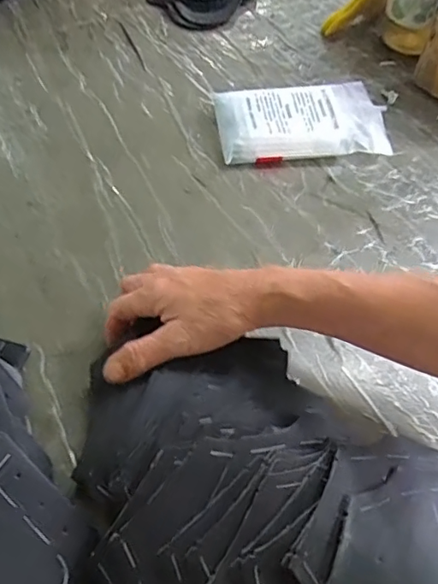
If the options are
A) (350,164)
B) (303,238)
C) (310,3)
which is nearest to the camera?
(303,238)

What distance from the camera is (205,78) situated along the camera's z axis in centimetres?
63.0

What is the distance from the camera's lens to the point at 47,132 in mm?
568

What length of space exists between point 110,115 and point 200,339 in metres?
0.34

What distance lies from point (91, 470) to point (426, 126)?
0.50m

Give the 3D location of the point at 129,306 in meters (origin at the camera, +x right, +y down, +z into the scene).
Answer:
(-0.063, 0.010, 0.384)

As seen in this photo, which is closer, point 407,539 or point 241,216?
point 407,539

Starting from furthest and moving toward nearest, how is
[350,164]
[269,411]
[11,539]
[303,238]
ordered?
[350,164] → [303,238] → [269,411] → [11,539]

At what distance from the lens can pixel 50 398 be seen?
15.49 inches

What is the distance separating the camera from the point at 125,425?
13.31 inches

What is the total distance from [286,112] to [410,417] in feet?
1.09

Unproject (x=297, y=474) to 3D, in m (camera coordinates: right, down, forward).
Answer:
(0.046, 0.107, 0.316)

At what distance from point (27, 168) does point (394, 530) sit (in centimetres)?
44.8

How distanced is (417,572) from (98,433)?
207 mm

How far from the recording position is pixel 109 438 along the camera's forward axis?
33.9 cm

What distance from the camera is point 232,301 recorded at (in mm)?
347

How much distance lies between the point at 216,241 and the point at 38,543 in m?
0.28

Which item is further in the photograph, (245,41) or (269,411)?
(245,41)

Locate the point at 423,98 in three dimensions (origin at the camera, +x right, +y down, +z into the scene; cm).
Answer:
(23.2, -22.0, 61.9)

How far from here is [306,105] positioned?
0.56m

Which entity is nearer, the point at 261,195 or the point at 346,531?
the point at 346,531

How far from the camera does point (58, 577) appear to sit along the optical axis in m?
0.30

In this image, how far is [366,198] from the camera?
52.3 cm
